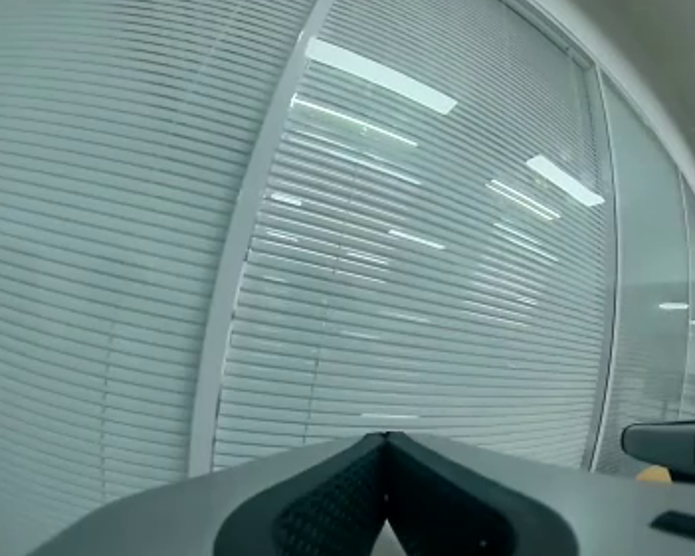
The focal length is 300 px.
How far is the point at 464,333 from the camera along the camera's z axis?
57.5 cm

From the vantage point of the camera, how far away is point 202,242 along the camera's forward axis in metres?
0.449

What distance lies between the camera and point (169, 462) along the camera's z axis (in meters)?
0.399

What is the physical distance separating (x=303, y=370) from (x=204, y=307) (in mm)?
187

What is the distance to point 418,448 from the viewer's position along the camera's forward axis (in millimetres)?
86

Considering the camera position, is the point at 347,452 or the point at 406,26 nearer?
the point at 347,452

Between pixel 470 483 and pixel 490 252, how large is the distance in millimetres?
628

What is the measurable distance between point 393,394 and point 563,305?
541mm

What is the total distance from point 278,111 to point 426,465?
0.567 m

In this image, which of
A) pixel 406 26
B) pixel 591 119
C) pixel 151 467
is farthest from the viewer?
pixel 591 119

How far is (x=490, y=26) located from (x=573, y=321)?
0.937 metres

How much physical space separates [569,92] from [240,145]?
1128mm

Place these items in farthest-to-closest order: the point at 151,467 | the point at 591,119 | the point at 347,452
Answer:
the point at 591,119
the point at 151,467
the point at 347,452

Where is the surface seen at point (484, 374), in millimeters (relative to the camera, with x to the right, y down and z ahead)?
(291, 209, 582)

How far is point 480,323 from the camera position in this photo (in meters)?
0.589

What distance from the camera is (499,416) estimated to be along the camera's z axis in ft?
1.924

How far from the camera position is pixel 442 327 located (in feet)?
1.838

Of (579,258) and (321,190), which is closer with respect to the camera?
(321,190)

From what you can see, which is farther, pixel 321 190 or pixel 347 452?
pixel 321 190

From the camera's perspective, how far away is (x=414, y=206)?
56.4cm

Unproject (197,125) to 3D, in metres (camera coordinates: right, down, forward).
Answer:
(-0.257, -0.258, 0.456)

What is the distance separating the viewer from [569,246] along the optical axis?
711mm

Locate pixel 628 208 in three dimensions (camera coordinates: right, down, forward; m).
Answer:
(1.012, -0.266, 0.807)
